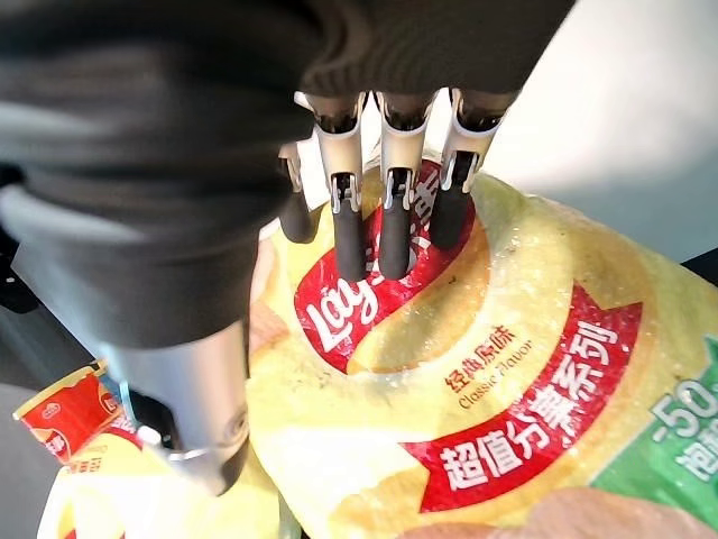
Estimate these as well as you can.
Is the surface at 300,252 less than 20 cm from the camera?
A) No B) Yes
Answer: B
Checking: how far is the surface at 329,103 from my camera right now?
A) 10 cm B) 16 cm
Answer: A
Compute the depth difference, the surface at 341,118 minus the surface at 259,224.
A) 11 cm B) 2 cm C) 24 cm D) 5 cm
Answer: D
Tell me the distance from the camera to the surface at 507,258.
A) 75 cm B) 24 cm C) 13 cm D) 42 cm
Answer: C
